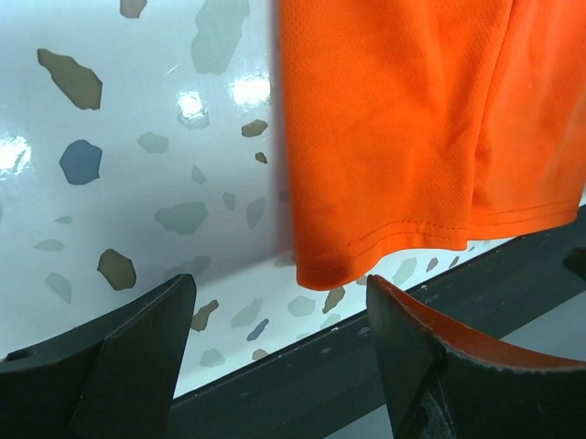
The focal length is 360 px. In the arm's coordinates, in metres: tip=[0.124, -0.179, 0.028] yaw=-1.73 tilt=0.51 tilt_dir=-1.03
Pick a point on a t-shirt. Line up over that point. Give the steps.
T-shirt: pixel (436, 112)
Spot straight below the gripper: (261, 252)
Gap right in the picture ≈ 0.084 m
Gap up in the picture ≈ 0.059 m
Picture right, in the arm's axes = (cos(yaw), sin(yaw)) = (cos(-1.73), sin(-1.73)) = (-0.159, -0.987)
Picture up, in the arm's axes = (-sin(yaw), cos(yaw)) = (0.987, -0.159)
Move = gap right × picture right + gap up × picture up = 0.084 × (-0.159, -0.987) + 0.059 × (0.987, -0.159) = (0.045, -0.092) m
Goal = tip + move = (0.124, -0.179) + (0.045, -0.092) = (0.169, -0.271) m
Length of the move = √(0.045² + (-0.092)²) = 0.102 m
Already lined up (within 0.02 m)? 0.102 ≥ 0.02, so no
